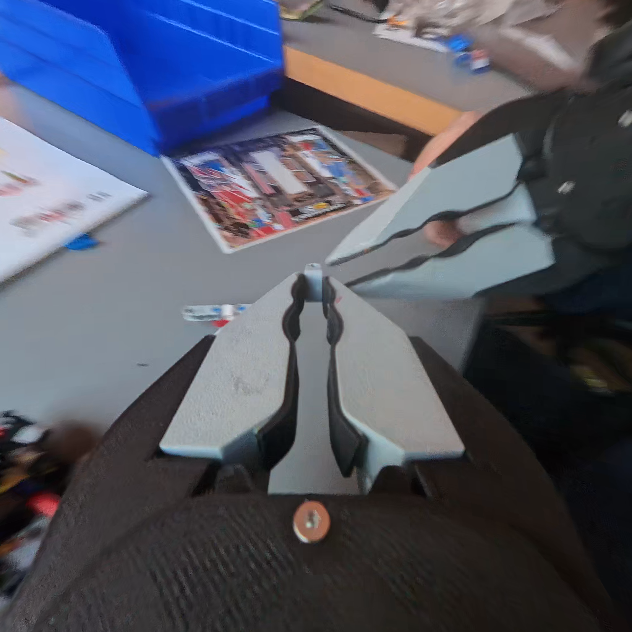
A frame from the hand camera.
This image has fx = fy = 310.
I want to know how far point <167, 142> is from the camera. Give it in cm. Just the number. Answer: 30.3
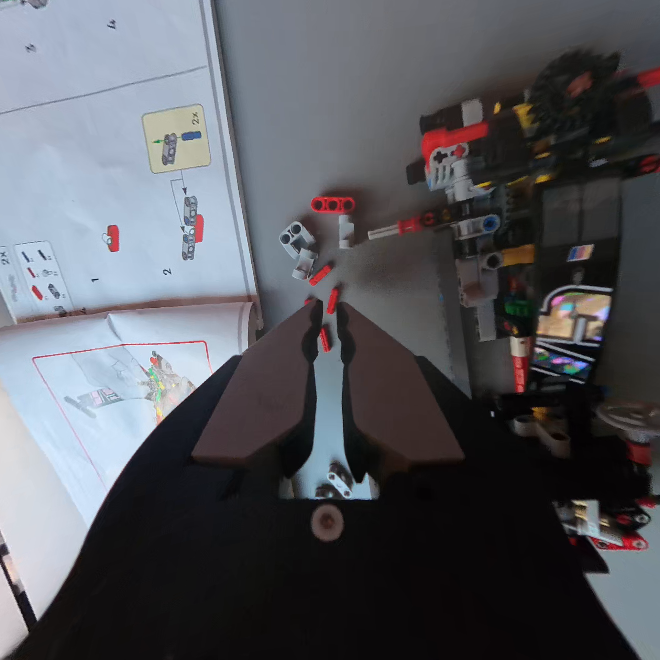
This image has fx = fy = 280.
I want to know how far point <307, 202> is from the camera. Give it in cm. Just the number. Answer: 15.5
